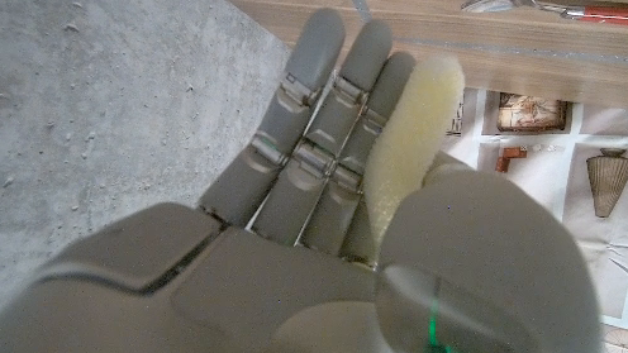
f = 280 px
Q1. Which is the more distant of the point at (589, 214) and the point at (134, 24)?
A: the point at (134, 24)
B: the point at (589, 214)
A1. B

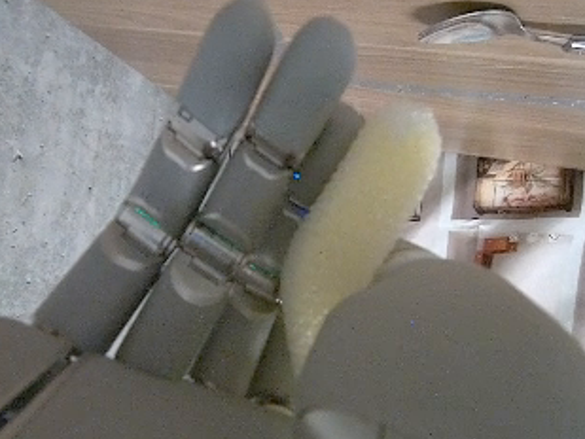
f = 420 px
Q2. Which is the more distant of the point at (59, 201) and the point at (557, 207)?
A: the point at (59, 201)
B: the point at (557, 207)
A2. B

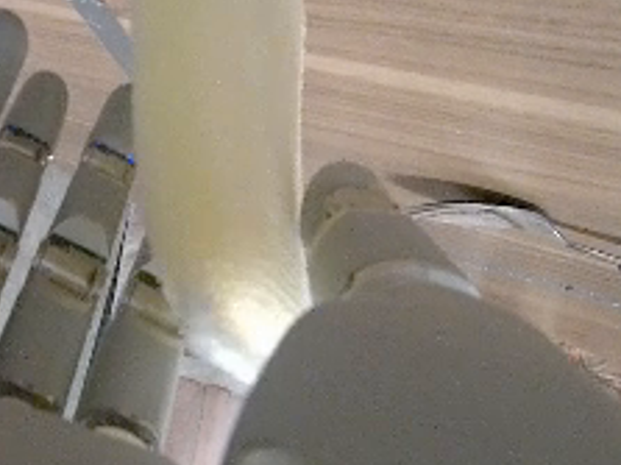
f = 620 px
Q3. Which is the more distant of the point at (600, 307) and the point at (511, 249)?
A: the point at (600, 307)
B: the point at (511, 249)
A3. A

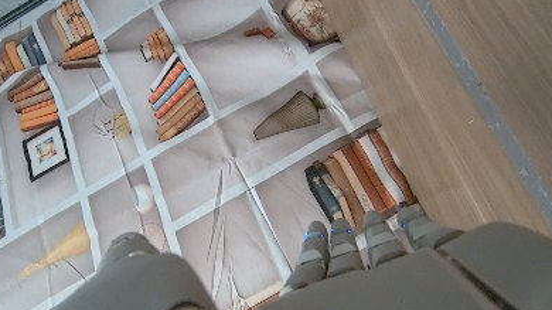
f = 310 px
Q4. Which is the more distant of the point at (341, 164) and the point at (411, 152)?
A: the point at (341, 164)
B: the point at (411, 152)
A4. A

